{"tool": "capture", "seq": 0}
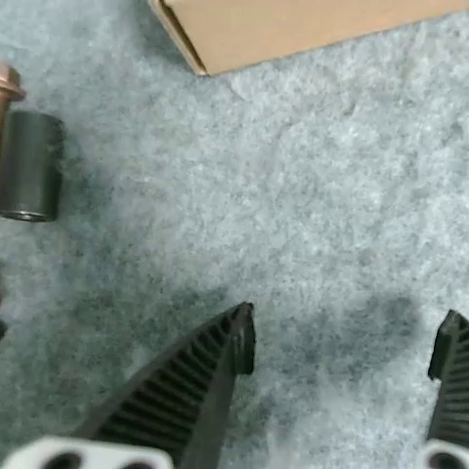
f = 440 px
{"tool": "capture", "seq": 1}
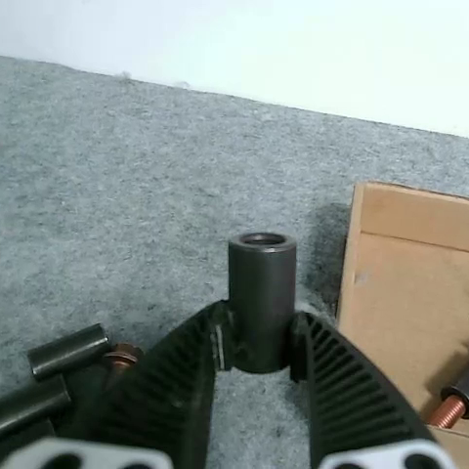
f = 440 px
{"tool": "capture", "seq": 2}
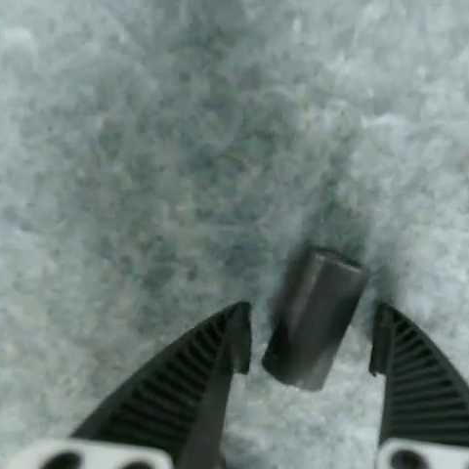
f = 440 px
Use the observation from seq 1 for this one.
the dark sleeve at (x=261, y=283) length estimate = 0.04 metres
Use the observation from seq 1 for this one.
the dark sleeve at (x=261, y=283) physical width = 0.02 metres
